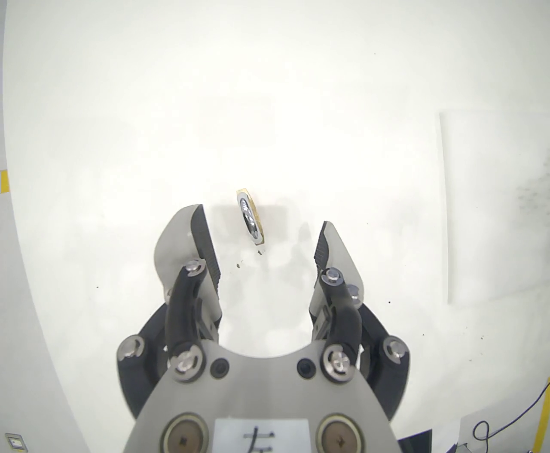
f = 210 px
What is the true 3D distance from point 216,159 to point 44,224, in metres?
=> 0.169 metres
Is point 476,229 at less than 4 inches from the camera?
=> No
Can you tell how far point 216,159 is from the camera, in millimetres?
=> 181 millimetres
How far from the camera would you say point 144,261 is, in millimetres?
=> 184 millimetres
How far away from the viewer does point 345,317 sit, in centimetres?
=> 7.5 centimetres
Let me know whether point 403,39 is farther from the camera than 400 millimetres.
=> No
